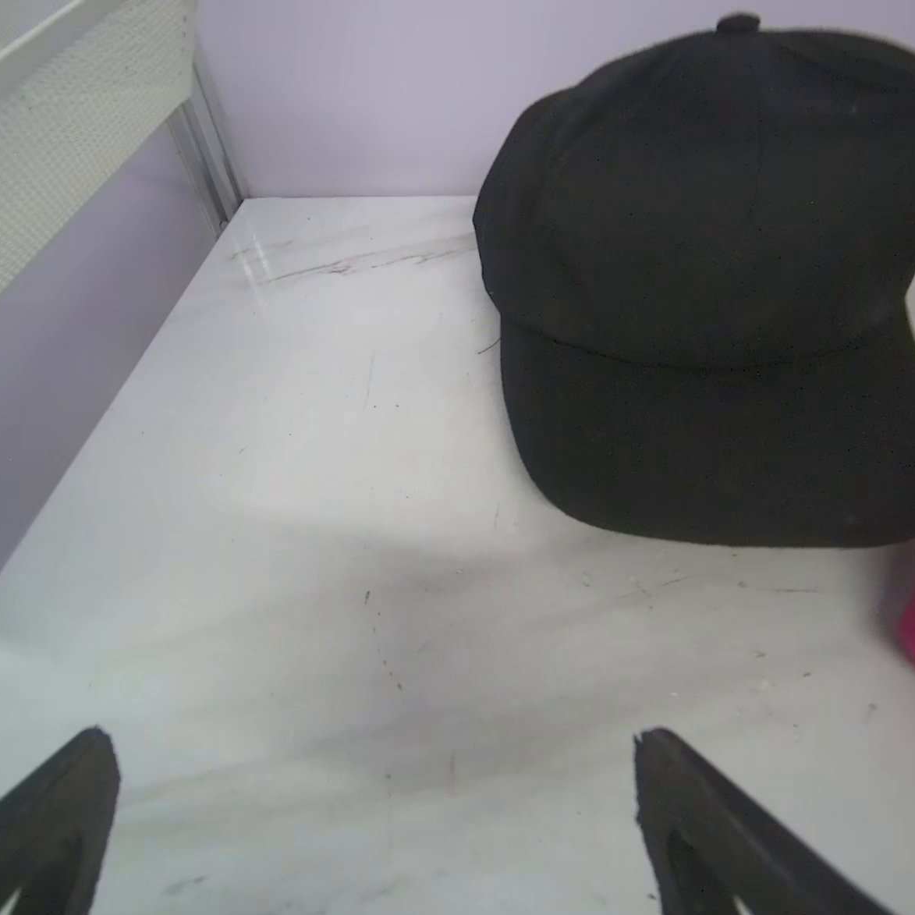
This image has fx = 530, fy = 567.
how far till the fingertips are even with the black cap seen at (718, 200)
Around 159mm to go.
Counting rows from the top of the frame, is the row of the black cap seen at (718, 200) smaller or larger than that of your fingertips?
The row number is smaller for the black cap seen at (718, 200).
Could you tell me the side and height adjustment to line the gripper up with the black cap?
Approximately 129mm right and 81mm up.
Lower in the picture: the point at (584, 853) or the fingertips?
In the picture, the point at (584, 853) appears lower than the fingertips.
